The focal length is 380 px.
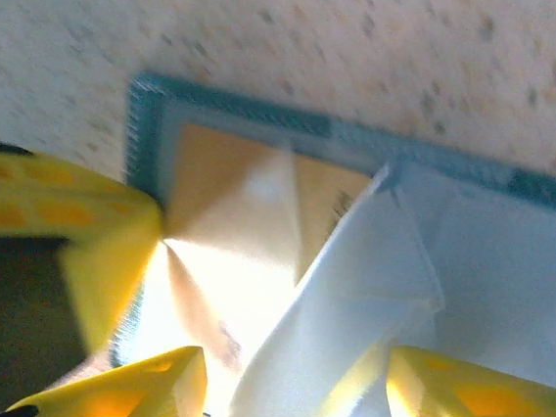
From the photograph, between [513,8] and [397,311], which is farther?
[397,311]

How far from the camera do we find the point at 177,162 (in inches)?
4.35

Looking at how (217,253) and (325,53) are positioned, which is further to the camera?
(217,253)

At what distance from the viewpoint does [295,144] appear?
0.098m

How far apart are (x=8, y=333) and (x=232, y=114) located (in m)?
0.069

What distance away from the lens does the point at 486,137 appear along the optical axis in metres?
0.084

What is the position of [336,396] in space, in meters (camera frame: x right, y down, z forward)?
(0.017, 0.055, 0.110)

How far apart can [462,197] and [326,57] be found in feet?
0.150

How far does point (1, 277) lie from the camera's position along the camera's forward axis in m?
0.069

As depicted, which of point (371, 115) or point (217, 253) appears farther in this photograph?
point (217, 253)

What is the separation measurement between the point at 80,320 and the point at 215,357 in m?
0.052

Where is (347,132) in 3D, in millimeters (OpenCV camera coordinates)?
(17, -18, 93)

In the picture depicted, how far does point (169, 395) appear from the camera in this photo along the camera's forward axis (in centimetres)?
6.9

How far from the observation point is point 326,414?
112 mm

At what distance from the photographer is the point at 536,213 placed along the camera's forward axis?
0.084 meters

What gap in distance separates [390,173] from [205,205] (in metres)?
0.052

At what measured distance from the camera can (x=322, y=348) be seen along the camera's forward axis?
0.107m

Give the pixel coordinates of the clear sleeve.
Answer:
(367, 267)
